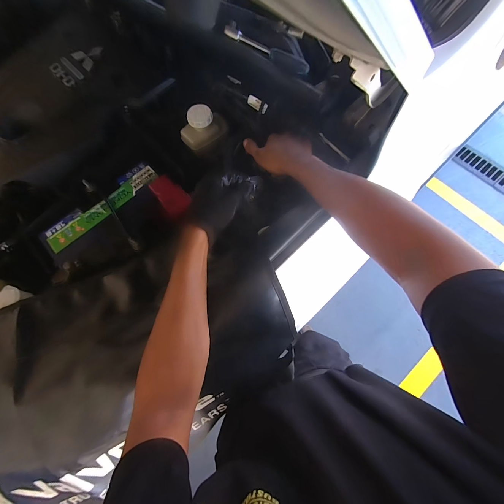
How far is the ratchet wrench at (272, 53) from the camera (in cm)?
48.0
